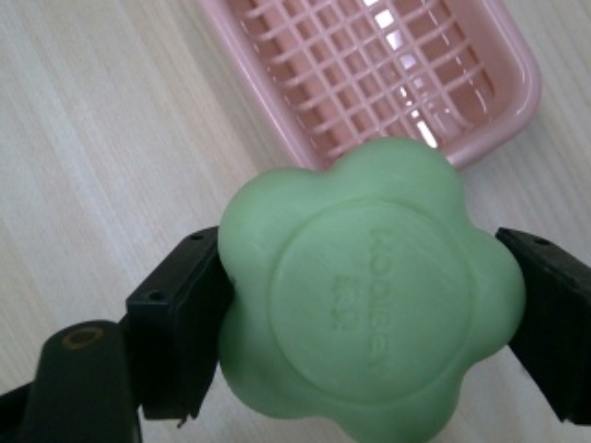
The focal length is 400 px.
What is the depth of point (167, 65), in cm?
15.9
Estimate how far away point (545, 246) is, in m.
0.09
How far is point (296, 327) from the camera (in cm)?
6.9
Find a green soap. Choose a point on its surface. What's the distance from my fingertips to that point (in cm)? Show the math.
Where the fingertips would meet: at (354, 244), depth ≈ 11.2 cm
Green soap: at (379, 301), depth ≈ 6.8 cm
Ahead = object depth − fingertip depth = 6.8 − 11.2 = -4.4 cm
Right of the fingertips ≈ 0.1 cm
Down from the fingertips ≈ 0.7 cm
Total distance = √(ahead² + right² + down²) = √((-4.4)² + 0.1² + 0.7²) = 4.5 cm
